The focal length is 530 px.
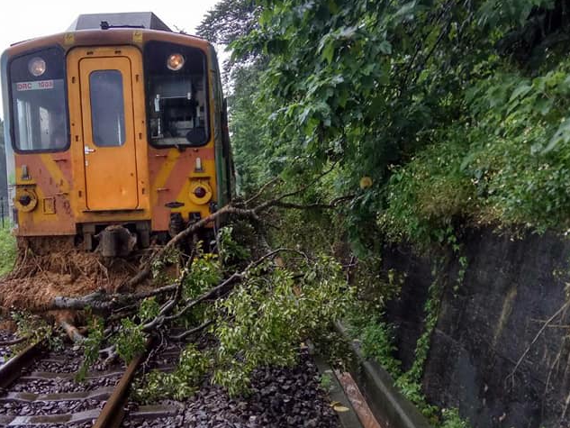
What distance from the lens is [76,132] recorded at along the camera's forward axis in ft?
20.9

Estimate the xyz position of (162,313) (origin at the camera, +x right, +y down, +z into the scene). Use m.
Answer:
(-1.30, 1.05, 5.57)

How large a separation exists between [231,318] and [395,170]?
2.05 meters

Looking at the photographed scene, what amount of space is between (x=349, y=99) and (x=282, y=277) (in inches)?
60.1

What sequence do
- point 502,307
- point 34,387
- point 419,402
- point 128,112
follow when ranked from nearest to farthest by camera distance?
point 502,307
point 419,402
point 34,387
point 128,112

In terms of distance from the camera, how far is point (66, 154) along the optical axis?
6388 millimetres

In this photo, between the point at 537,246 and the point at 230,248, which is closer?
the point at 537,246

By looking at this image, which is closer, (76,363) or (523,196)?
(523,196)

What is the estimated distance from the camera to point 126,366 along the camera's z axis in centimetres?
525

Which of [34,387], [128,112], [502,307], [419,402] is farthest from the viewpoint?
[128,112]

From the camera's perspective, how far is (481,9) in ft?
11.6

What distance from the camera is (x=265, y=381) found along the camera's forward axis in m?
4.87

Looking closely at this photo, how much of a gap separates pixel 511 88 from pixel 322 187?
158 inches

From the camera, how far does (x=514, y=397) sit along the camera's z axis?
2761 mm

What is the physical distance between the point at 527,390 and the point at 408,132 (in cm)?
232

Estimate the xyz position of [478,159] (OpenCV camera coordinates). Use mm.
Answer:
(1147, -325, 3330)

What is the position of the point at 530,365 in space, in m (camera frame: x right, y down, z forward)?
(1.16, 0.72, 2.69)

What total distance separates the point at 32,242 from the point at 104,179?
126 centimetres

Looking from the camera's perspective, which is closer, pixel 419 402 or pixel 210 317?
pixel 419 402

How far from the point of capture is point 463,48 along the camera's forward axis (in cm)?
458

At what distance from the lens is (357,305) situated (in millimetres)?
4846

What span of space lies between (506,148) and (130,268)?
469 cm

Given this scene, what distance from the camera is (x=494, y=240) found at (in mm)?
3241
